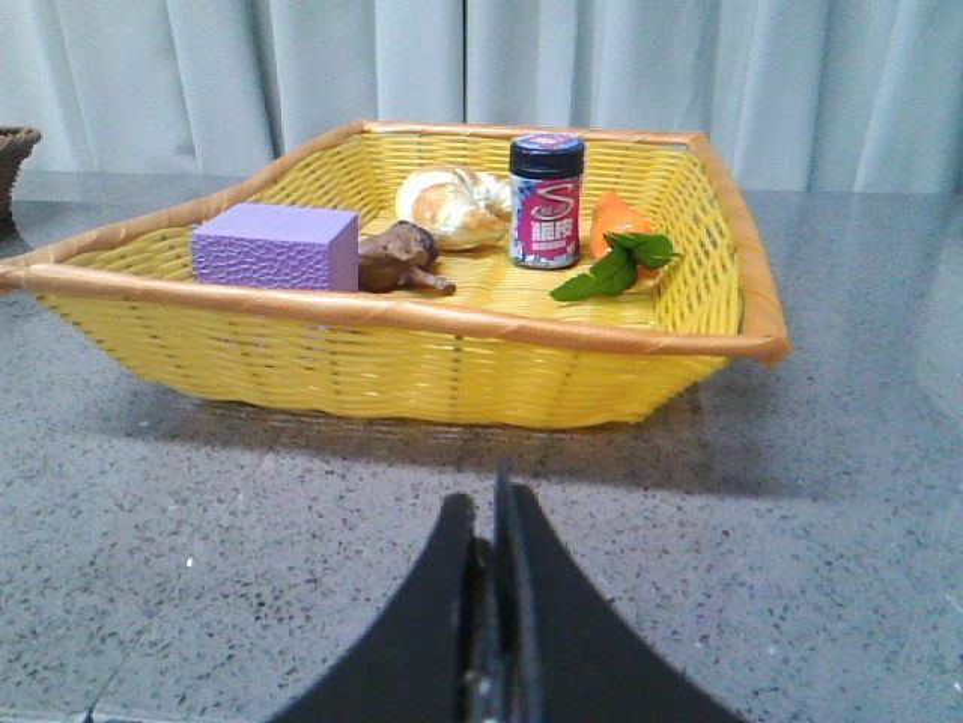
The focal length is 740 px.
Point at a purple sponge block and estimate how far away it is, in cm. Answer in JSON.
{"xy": [259, 244], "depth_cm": 31.9}
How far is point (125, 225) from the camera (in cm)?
35.8
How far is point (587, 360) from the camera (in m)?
0.253
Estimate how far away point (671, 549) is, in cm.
25.0
